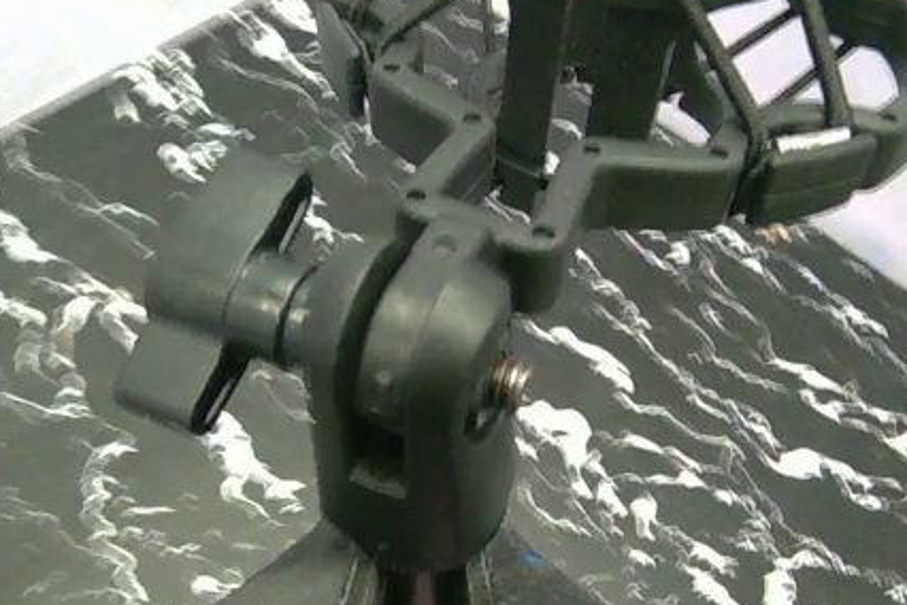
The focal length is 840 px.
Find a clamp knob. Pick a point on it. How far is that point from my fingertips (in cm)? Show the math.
Where the fingertips would meet: pixel (423, 488), depth: about 14.9 cm
Clamp knob: pixel (224, 288), depth: about 9.2 cm
Ahead = object depth - fingertip depth = 9.2 - 14.9 = -5.7 cm
Right of the fingertips: about -2.1 cm
Down from the fingertips: about -2.9 cm
Total distance = sqrt(ahead^2 + right^2 + down^2) = sqrt((-5.7)^2 + (-2.1)^2 + (-2.9)^2) = 6.7 cm
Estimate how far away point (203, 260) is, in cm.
9.4
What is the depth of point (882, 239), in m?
0.56
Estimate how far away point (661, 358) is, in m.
0.48
